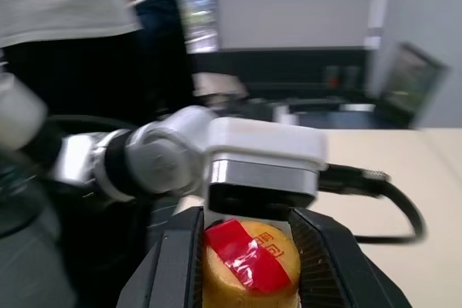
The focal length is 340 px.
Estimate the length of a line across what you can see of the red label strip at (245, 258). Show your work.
True size ≈ 1.1 cm
Edges: (231, 271), (260, 246)
Apparent size = √((260 - 231)² + (271 - 246)²) = 38 px
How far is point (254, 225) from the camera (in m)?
0.099
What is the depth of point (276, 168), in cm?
11.3
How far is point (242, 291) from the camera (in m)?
0.083
